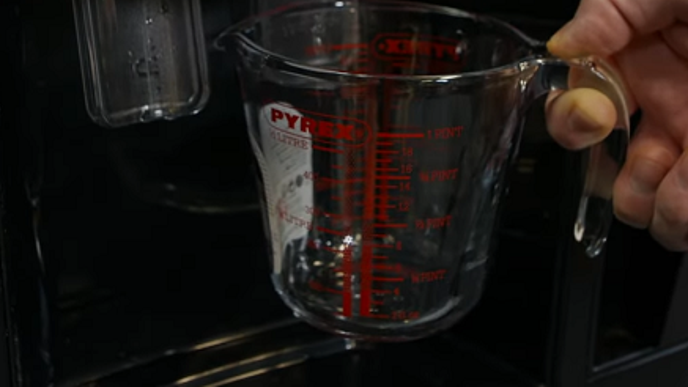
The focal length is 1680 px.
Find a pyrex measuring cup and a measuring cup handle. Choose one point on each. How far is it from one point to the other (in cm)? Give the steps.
Pyrex measuring cup: pixel (395, 153), depth ≈ 70.8 cm
Measuring cup handle: pixel (599, 153), depth ≈ 71.5 cm
Offset across the image ≈ 8.7 cm
Depth offset = 71.5 - 70.8 = 0.7 cm
Total distance = sqrt(offset across the image^2 + depth offset^2) = sqrt(8.7^2 + 0.7^2) = 8.7 cm
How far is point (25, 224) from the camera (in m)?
0.726
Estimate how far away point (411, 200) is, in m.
0.723
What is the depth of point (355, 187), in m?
0.724
